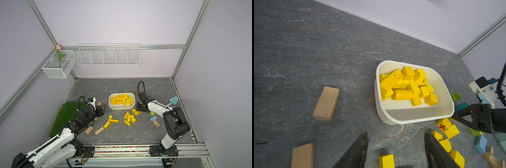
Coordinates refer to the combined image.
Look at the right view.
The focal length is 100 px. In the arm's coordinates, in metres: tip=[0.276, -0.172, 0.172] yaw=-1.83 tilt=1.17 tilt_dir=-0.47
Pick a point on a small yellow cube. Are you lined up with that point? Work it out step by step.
Small yellow cube: pixel (387, 162)
Going straight down, the gripper lands at: (360, 152)
Gap right in the image: about 0.050 m
Gap up in the image: about -0.017 m
Image right, in the arm's axes = (cos(yaw), sin(yaw)) = (cos(-1.83), sin(-1.83)) = (-0.256, -0.967)
Image up, in the arm's axes = (-sin(yaw), cos(yaw)) = (0.967, -0.256)
Move = gap right * image right + gap up * image up = 0.050 * (-0.256, -0.967) + (-0.017) * (0.967, -0.256) = (-0.029, -0.044) m
Target = tip + move = (0.276, -0.172) + (-0.029, -0.044) = (0.247, -0.216) m
Distance to move = sqrt((-0.029)^2 + (-0.044)^2) = 0.053 m
Lined up (within 0.02 m)? 0.053 >= 0.02, so no
